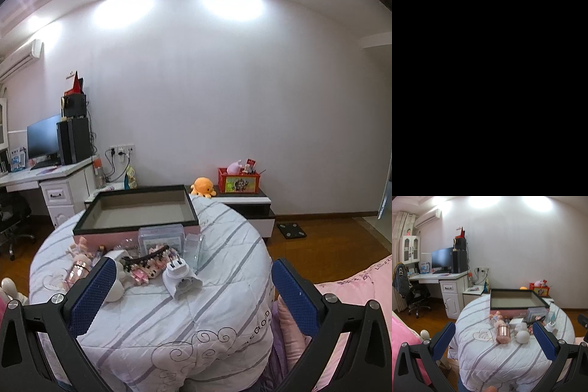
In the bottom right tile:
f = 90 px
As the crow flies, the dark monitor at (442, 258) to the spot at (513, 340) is 1.8 meters.
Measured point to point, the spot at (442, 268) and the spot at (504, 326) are 1.8 meters apart.
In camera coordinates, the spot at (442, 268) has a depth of 1.7 meters.
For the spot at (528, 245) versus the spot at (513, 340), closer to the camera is the spot at (513, 340).
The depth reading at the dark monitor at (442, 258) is 1.5 meters.
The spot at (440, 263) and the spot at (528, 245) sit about 1.6 meters from each other.
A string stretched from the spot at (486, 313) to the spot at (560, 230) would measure 2.0 meters.
